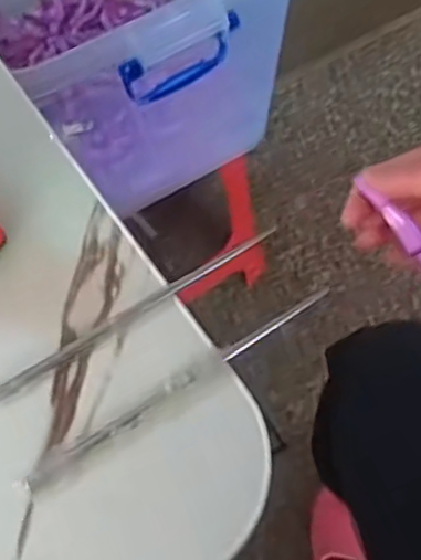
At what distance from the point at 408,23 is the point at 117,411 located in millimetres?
1308

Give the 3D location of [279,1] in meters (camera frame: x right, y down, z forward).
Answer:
(0.063, -0.259, 0.634)

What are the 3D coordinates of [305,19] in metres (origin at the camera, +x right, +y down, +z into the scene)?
(0.219, -0.606, 1.585)

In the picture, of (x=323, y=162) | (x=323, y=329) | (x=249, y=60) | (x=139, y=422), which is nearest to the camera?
(x=139, y=422)

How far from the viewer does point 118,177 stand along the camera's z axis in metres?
0.747

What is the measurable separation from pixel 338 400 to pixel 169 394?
0.313 metres

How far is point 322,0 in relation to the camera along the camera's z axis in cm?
157.8

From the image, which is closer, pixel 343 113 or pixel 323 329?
pixel 323 329

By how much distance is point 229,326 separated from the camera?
112.5 centimetres

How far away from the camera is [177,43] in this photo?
1.785 ft

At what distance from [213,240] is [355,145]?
1.044ft

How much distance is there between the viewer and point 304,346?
110.0 centimetres

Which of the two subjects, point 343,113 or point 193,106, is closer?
point 193,106

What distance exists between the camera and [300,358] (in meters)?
1.089

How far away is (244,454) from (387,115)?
1.110 meters

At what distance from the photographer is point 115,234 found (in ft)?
1.307

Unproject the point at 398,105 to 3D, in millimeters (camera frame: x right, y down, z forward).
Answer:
(360, -337, 1332)

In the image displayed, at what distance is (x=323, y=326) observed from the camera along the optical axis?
111.1cm

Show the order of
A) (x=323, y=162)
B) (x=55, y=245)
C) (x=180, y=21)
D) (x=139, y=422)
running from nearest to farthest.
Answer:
(x=139, y=422)
(x=55, y=245)
(x=180, y=21)
(x=323, y=162)

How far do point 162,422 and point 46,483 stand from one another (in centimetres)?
6.3

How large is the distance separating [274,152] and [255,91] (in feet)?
1.780

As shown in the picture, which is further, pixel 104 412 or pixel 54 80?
pixel 54 80

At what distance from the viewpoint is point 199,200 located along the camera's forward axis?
122.6cm
